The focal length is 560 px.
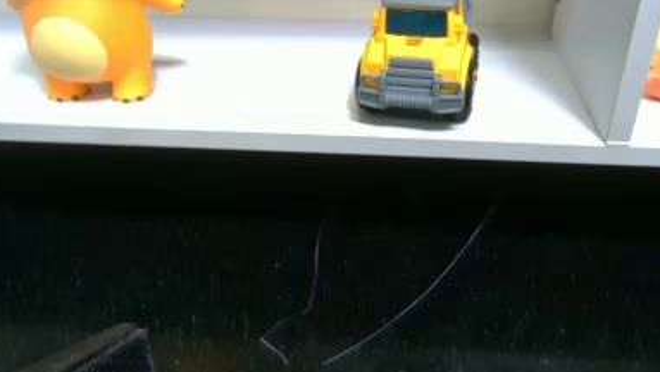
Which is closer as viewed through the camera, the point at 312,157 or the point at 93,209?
the point at 93,209

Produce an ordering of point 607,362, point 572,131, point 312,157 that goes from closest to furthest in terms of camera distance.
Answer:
point 607,362 → point 572,131 → point 312,157

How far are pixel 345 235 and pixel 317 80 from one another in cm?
10.4

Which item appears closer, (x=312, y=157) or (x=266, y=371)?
(x=266, y=371)

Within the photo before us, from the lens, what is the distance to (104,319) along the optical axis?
0.327 meters

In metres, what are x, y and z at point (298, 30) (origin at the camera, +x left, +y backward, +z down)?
(0.022, -0.438, -0.120)

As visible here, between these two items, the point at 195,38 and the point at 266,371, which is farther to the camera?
the point at 195,38

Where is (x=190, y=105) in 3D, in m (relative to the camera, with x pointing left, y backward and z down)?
(0.080, -0.338, -0.047)

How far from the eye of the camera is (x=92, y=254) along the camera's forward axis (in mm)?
378

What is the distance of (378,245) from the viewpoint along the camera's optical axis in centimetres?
36.6

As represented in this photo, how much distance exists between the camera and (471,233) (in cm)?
37.0

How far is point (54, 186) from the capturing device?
0.452 meters

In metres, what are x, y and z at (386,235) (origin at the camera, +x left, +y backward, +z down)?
(-0.040, -0.375, 0.033)

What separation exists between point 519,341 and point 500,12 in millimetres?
266

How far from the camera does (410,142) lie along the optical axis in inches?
11.61

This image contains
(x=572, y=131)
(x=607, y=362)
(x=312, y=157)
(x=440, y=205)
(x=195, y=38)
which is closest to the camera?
(x=607, y=362)

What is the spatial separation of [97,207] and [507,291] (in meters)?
0.296

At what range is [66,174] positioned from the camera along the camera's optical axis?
0.467 metres

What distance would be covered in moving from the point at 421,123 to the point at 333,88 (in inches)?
2.69

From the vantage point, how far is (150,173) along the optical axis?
0.463 m

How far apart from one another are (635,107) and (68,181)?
40.4 centimetres

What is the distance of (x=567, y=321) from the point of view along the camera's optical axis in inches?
11.66

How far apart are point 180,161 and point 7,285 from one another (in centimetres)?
16.2
